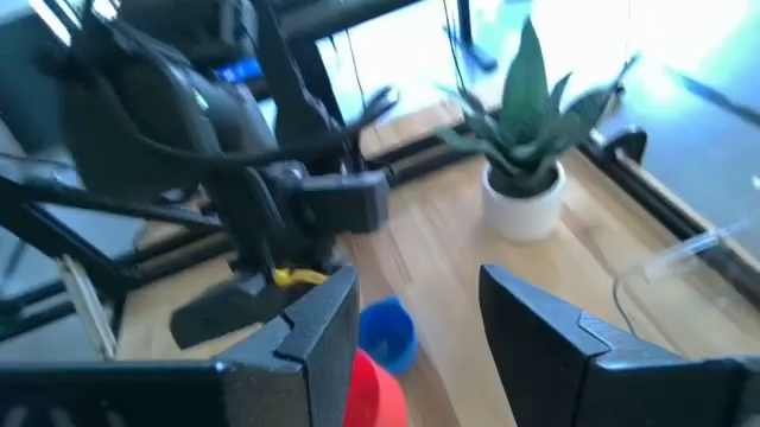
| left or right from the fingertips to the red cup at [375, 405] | Left |
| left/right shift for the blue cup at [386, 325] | Left 12 mm |
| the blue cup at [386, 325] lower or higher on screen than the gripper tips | Lower |
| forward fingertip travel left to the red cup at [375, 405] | 88 mm |
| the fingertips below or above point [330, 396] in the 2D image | Above |
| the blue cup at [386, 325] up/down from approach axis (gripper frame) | Down 224 mm |
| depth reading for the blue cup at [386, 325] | 452 mm |
